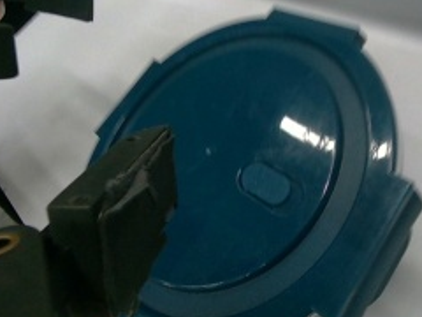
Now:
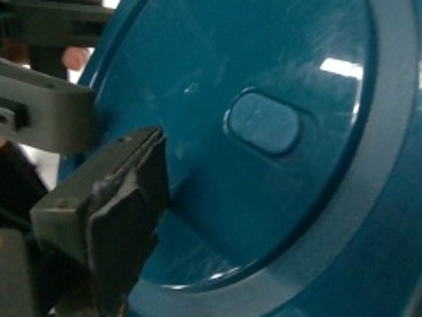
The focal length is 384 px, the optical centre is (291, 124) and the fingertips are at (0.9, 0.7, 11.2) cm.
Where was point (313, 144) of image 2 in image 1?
[298, 201]
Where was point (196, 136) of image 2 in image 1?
[213, 185]
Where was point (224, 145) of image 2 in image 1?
[232, 192]
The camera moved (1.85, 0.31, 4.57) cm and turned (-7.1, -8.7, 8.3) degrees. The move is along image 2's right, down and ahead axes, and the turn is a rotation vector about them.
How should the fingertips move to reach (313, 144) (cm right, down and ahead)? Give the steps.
In image 1: (298, 201)
Lens distortion: small
Without the rotation = (298, 201) rotated by (7.1, 8.7, -8.3) degrees = (364, 147)
Shift in x = 364 - 313 = 51 px
Pixels from centre = 364 - 291 = 73 px
Depth = (focal length · move right - pixels from centre · move ahead) / shift = (384 · 1.85 - 73 · 4.57) / 51 = (710.4 - 333.61) / 51 = 376.79 / 51 = 7.4 cm
Right of the camera = (x - centre x) · depth / focal length = (313 - 291) · 7.4 / 384 = 0.4 cm
Down from the camera = (y - centre y) · depth / focal length = (144 - 124) · 7.4 / 384 = 0.4 cm
From the fingertips = (right, down, depth) - fingertips = (0.4, 0.4, 7.4) - (0.9, 0.7, 11.2) = (-0.5, -0.3, -3.8) cm
Between the fingers? maybe
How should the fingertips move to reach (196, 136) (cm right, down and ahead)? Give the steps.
In image 1: (213, 185)
Lens distortion: small
Without the rotation = (213, 185) rotated by (7.1, 8.7, -8.3) degrees = (279, 142)
Shift in x = 279 - 196 = 83 px
Pixels from centre = 279 - 291 = -12 px
Depth = (focal length · move right - pixels from centre · move ahead) / shift = (384 · 1.85 - (-12) · 4.57) / 83 = (710.4 - (-54.84)) / 83 = 765.24 / 83 = 9.2 cm
Right of the camera = (x - centre x) · depth / focal length = (196 - 291) · 9.2 / 384 = -2.3 cm
Down from the camera = (y - centre y) · depth / focal length = (136 - 124) · 9.2 / 384 = 0.3 cm
From the fingertips = (right, down, depth) - fingertips = (-2.3, 0.3, 9.2) - (0.9, 0.7, 11.2) = (-3.2, -0.4, -2.0) cm
Between the fingers? maybe
